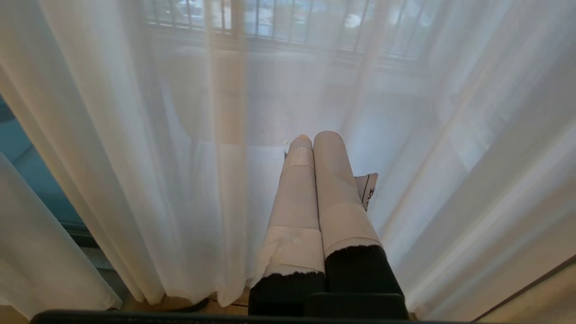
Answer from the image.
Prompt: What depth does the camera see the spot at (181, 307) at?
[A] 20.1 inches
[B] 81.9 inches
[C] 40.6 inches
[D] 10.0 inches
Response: [C] 40.6 inches

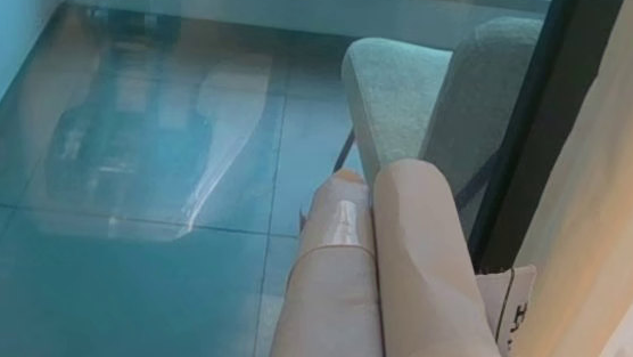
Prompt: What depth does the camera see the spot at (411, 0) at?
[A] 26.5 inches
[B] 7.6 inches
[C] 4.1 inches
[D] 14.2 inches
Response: [A] 26.5 inches

